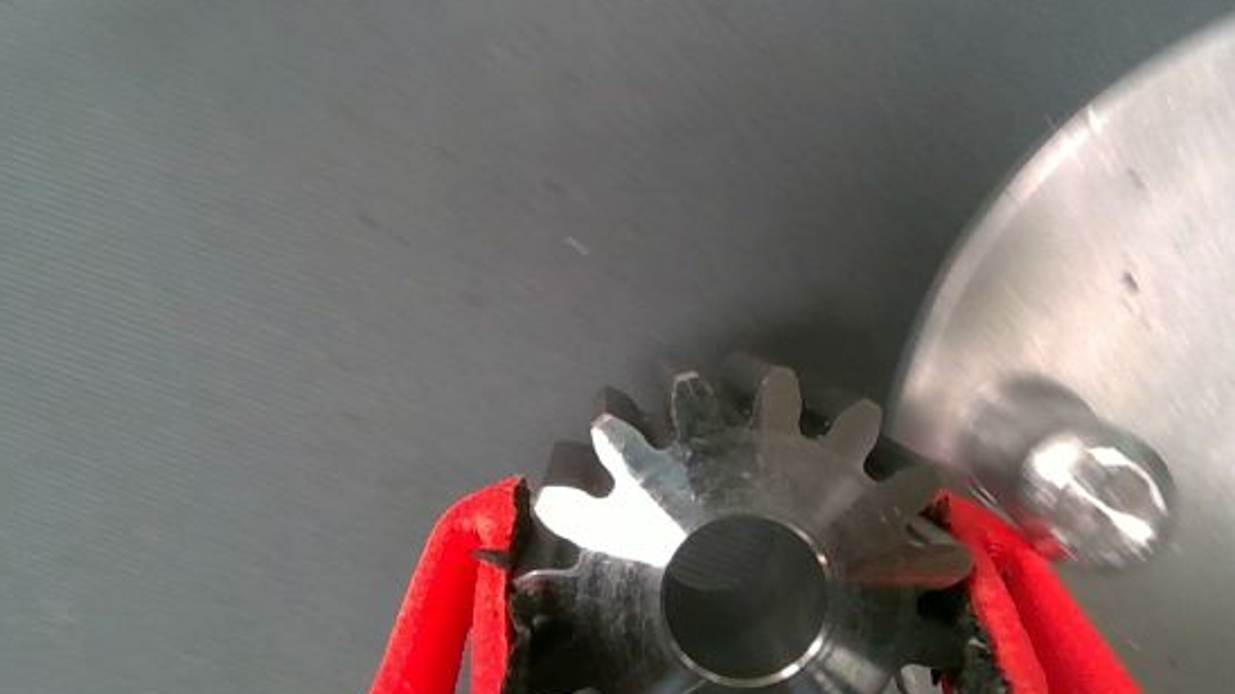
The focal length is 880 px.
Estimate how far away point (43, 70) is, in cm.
13.2
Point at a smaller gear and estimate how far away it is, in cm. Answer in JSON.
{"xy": [744, 595], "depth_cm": 7.8}
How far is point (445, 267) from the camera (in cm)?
12.6
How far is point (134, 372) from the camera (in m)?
0.13
